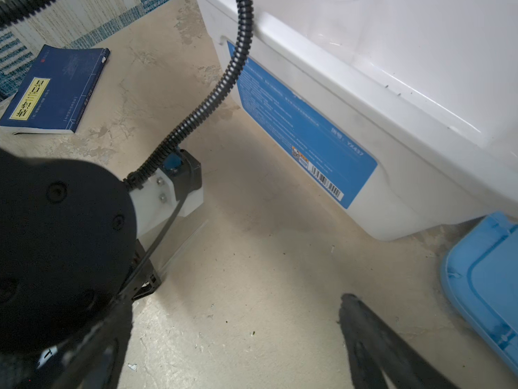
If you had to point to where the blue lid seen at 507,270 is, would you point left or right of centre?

right

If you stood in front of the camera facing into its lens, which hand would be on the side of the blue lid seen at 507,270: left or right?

left

